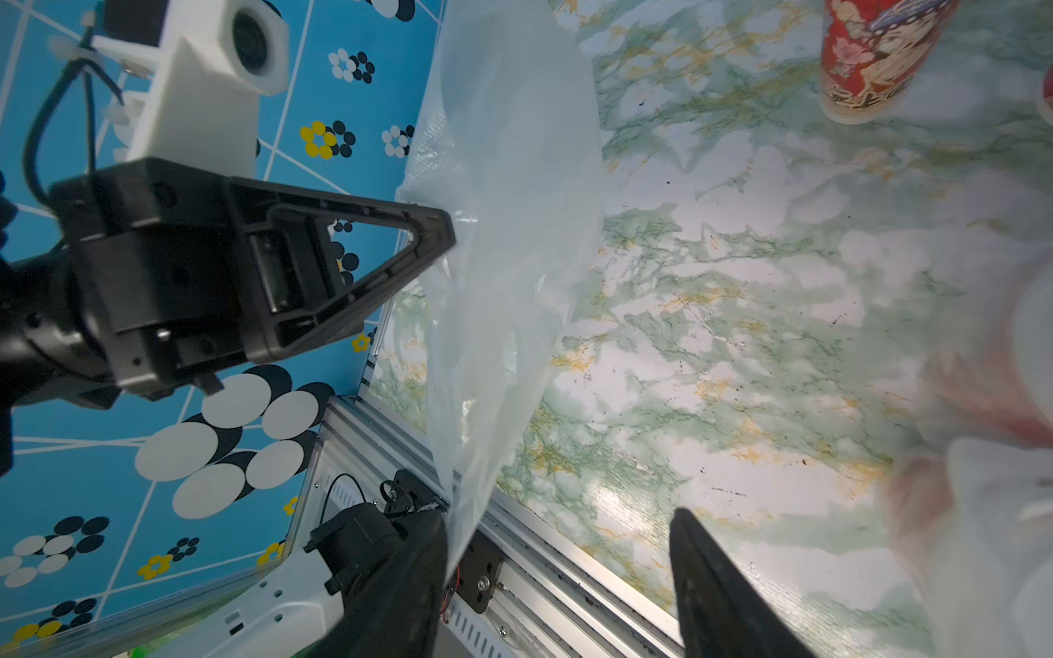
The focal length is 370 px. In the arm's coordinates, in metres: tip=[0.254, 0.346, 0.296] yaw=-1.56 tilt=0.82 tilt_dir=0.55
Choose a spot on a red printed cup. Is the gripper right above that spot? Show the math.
Red printed cup: at (883, 35)
Spot straight below the gripper: (697, 445)
Gap right in the image ≈ 0.137 m
Gap up in the image ≈ 0.236 m
Image right, in the arm's axes = (cos(yaw), sin(yaw)) = (cos(-1.56), sin(-1.56)) = (0.011, -1.000)
Image up, in the arm's axes = (-sin(yaw), cos(yaw)) = (1.000, 0.011)
Move = gap right × image right + gap up × image up = 0.137 × (0.011, -1.000) + 0.236 × (1.000, 0.011) = (0.238, -0.134) m
Goal = tip + move = (0.254, 0.346) + (0.238, -0.134) = (0.492, 0.212) m
Distance to move = √(0.238² + (-0.134)²) = 0.273 m
Lined up (within 0.02 m)? 0.273 ≥ 0.02, so no
